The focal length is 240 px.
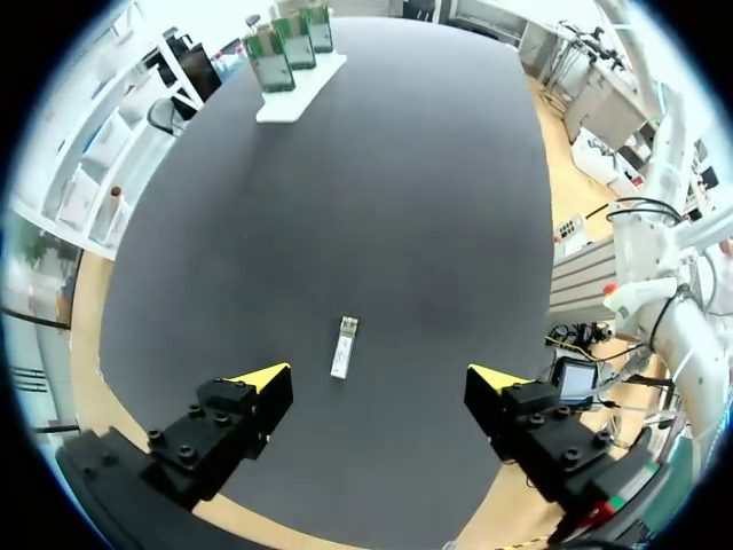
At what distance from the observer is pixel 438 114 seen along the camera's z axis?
0.289m

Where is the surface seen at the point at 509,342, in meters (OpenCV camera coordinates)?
(0.135, 0.064, 0.216)

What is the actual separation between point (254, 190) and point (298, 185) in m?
0.059

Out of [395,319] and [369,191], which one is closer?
[395,319]

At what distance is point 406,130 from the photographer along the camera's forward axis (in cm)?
27.9

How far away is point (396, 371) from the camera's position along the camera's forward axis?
0.687ft

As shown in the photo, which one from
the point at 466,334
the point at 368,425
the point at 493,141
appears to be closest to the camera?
the point at 368,425

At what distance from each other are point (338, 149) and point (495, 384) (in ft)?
0.971

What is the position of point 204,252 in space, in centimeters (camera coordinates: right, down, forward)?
(-21.1, -3.4, 23.7)

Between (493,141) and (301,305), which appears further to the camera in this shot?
(493,141)

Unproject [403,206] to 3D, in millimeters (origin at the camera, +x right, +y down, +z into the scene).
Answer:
(28, -79, 250)

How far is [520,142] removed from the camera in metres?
0.281

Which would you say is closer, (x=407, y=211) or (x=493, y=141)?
(x=407, y=211)

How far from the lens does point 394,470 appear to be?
0.602 ft

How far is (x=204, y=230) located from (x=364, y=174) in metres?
0.215

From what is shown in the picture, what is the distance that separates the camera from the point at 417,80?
0.313 m

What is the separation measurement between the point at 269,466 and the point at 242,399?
0.212 metres

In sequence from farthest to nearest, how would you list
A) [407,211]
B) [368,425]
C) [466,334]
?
[407,211]
[466,334]
[368,425]

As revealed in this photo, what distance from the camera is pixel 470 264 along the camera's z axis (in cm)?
23.5

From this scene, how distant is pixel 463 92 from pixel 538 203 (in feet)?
0.794

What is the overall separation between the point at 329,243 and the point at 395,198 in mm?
87

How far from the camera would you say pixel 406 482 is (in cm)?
17.9

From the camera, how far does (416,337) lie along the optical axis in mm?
217
